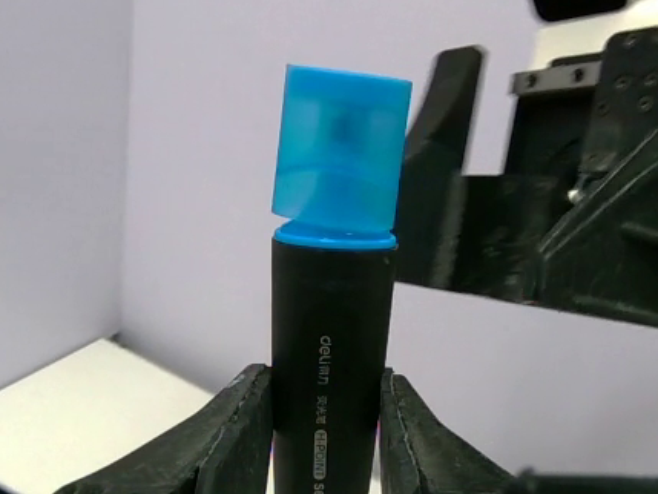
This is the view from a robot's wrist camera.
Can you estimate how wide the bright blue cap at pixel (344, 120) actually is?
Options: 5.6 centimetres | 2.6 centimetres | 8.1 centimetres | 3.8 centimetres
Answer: 2.6 centimetres
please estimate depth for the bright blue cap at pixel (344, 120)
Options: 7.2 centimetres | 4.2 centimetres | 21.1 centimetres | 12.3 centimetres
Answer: 12.3 centimetres
